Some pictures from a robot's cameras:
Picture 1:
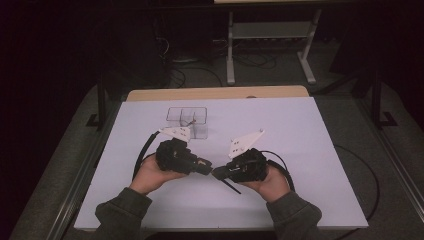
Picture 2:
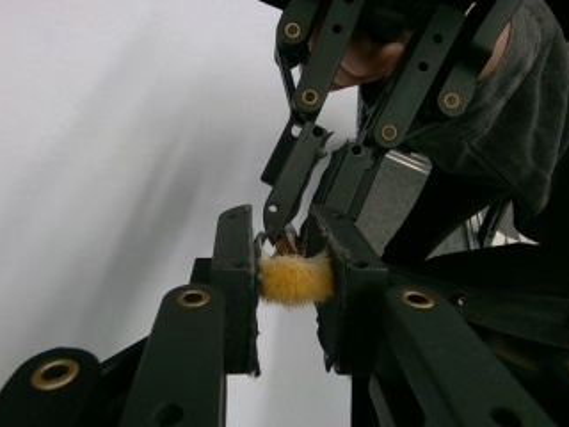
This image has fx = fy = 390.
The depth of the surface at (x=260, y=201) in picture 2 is 293 mm.
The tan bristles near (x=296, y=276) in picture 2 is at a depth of 85 mm.
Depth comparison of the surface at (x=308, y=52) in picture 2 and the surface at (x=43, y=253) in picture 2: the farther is the surface at (x=43, y=253) in picture 2.
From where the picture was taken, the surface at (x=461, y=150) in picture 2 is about 282 mm away.
